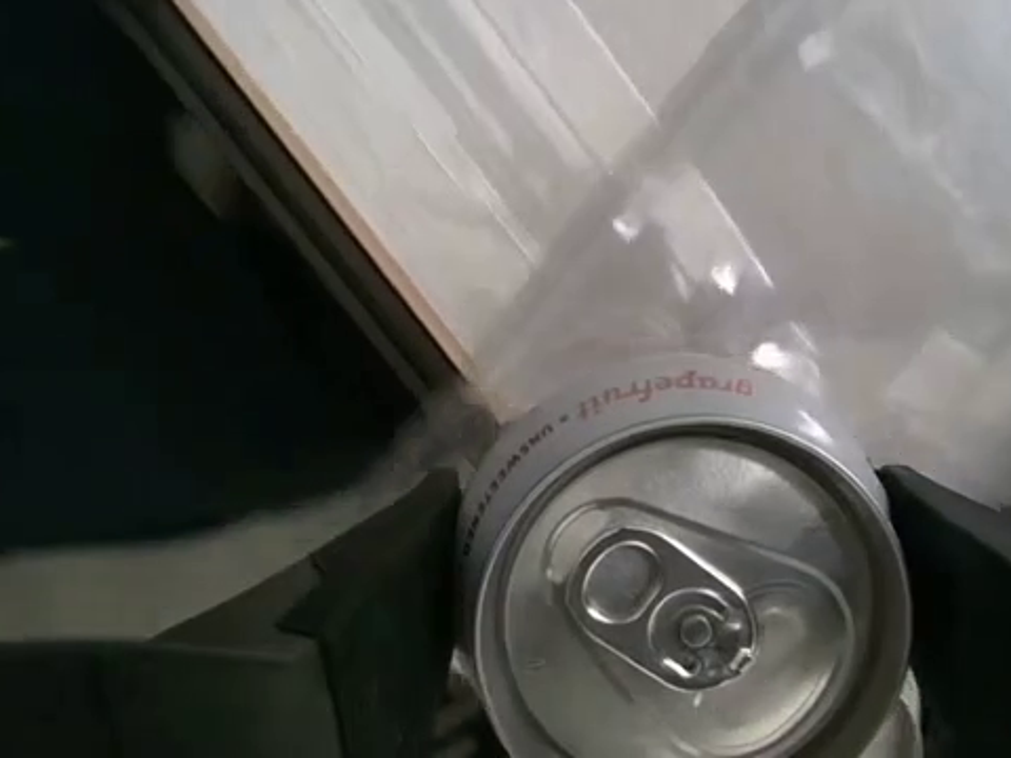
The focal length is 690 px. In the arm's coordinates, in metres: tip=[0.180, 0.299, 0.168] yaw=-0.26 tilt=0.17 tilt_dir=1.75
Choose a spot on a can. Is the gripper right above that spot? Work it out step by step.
Can: at (687, 592)
Going straight down, the gripper lands at: (672, 499)
Gap right in the picture ~ 0.001 m
Gap up in the picture ~ -0.003 m
Picture right, in the arm's axes = (cos(yaw), sin(yaw)) = (cos(-0.26), sin(-0.26)) = (0.966, -0.257)
Picture up, in the arm's axes = (-sin(yaw), cos(yaw)) = (0.257, 0.966)
Move = gap right * picture right + gap up * picture up = 0.001 * (0.966, -0.257) + (-0.003) * (0.257, 0.966) = (0.000, -0.003) m
New position = tip + move = (0.180, 0.299) + (0.000, -0.003) = (0.180, 0.296) m
Length of the move = sqrt(0.000**2 + (-0.003)**2) = 0.003 m
Lined up (within 0.02 m)? 0.003 < 0.02, so yes
